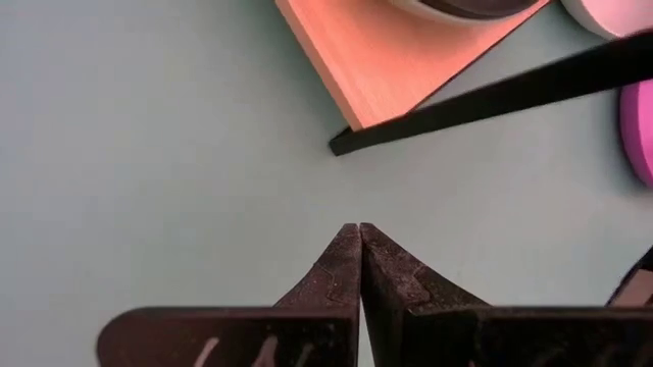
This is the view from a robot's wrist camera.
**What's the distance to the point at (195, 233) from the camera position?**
Approximately 178 millimetres

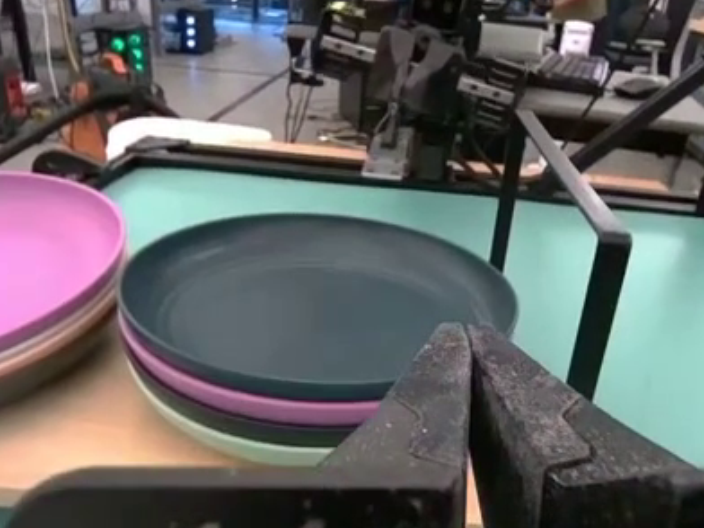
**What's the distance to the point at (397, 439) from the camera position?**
Approximately 64 millimetres

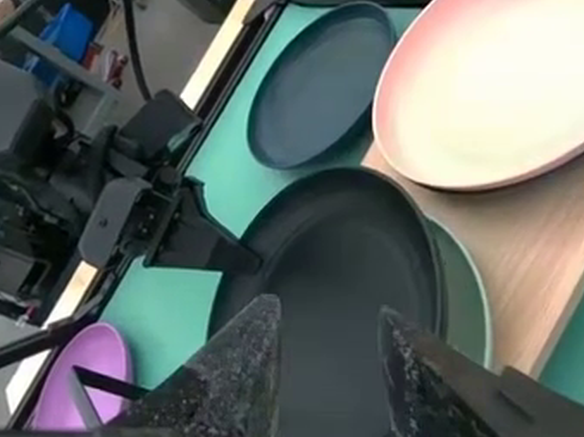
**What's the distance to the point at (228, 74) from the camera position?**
Approximately 741 millimetres

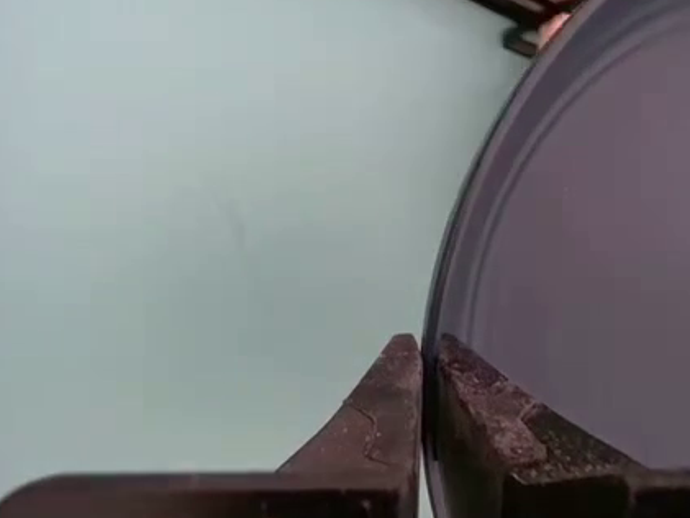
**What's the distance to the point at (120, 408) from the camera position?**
Approximately 237 millimetres

